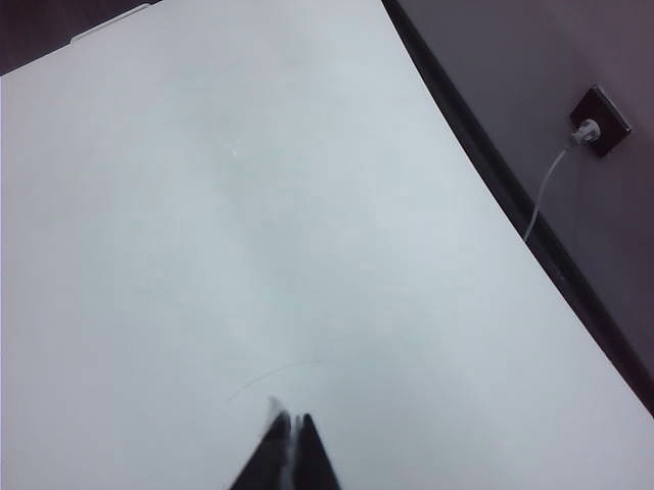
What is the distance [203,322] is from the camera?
0.35 m

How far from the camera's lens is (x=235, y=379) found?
0.33 metres

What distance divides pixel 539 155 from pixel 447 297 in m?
0.46

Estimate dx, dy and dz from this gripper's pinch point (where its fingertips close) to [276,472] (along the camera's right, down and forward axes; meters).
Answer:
(-0.001, 0.002, -0.015)

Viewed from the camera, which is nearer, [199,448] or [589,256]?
[199,448]

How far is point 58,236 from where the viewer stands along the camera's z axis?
0.38m

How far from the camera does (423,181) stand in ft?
1.21

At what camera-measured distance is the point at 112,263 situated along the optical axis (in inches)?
14.60

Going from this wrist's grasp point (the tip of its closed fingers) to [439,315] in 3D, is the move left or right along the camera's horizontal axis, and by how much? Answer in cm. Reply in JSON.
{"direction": "right", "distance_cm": 8.6}

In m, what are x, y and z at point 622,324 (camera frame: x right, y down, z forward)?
(0.410, 0.114, 0.661)

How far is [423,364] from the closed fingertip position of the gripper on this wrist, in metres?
0.25

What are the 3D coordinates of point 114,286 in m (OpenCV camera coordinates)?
(-0.170, 0.033, 0.365)

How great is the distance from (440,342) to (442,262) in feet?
0.19

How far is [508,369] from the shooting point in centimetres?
32.0

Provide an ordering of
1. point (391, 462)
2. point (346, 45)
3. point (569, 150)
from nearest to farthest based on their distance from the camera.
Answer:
point (391, 462), point (346, 45), point (569, 150)

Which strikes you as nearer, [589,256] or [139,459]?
[139,459]

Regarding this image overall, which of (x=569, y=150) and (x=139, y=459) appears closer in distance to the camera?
(x=139, y=459)

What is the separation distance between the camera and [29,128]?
1.381 feet

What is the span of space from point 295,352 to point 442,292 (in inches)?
4.57

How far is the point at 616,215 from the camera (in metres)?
0.60

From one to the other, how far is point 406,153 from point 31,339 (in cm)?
32.6

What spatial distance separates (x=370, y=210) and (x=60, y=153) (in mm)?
276

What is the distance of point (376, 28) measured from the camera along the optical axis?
16.45 inches

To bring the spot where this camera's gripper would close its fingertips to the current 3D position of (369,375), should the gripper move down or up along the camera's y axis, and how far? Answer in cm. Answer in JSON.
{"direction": "down", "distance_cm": 5.6}

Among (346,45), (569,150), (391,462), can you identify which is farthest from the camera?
(569,150)

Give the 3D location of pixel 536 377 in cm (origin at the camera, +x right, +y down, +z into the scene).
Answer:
(13.9, 9.1, 31.7)

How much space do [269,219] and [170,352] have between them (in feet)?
0.41
